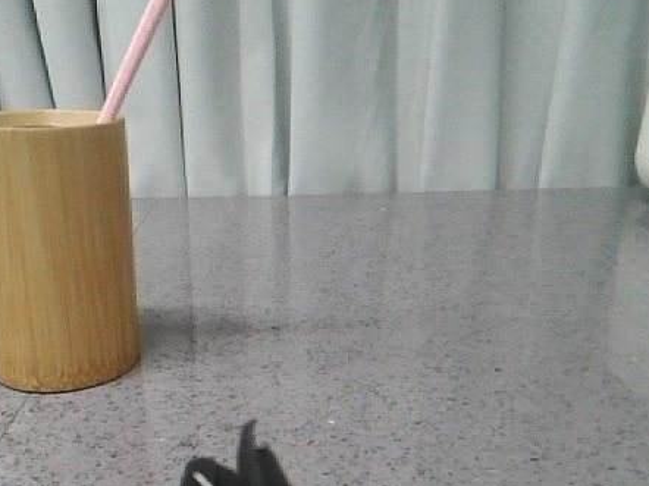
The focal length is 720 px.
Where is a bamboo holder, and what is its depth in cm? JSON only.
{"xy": [52, 248], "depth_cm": 33.7}
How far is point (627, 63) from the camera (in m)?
0.683
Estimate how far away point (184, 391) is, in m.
0.361
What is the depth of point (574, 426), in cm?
31.8
